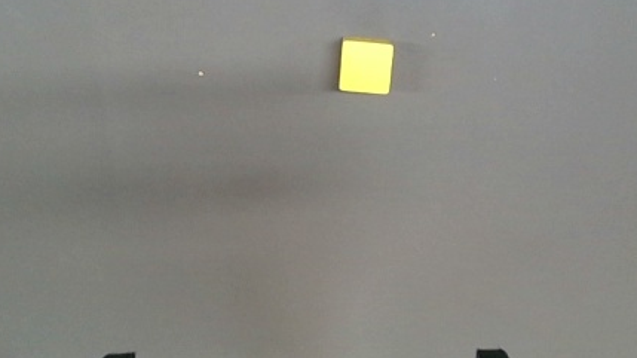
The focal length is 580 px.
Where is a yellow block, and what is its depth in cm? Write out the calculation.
Position in the image: (366, 57)
Opposite edges: (364, 93), (368, 40)
Apparent size = √((368 - 364)² + (93 - 40)²) = 53 px
True size ≈ 5.2 cm
Depth = focal length · true size / apparent size = 580 · 5.2 / 53 = 56.9 cm
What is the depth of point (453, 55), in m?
0.610
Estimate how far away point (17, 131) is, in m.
0.635
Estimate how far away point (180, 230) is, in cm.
66.8
